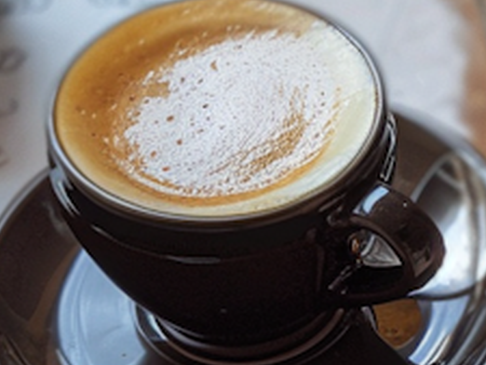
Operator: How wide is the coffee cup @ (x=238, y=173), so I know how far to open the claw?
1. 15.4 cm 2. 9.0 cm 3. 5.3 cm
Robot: 2
